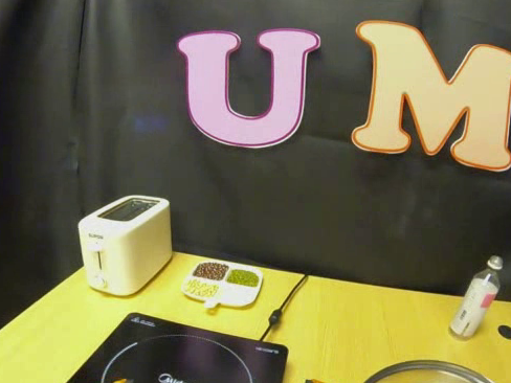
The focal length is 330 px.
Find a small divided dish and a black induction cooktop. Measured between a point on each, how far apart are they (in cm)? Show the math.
Small divided dish: at (223, 282), depth ~ 68.5 cm
Black induction cooktop: at (204, 374), depth ~ 40.6 cm
Difference across the image ~ 10.5 cm
Depth difference = 68.5 - 40.6 = 27.9 cm
Distance = sqrt(difference across the image**2 + depth difference**2) = sqrt(10.5**2 + 27.9**2) = 29.8 cm
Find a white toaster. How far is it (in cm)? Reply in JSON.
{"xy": [125, 229], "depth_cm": 59.4}
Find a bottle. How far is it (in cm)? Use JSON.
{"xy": [484, 287], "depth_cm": 44.8}
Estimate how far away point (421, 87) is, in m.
0.48
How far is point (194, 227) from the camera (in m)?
0.79
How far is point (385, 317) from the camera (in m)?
0.59
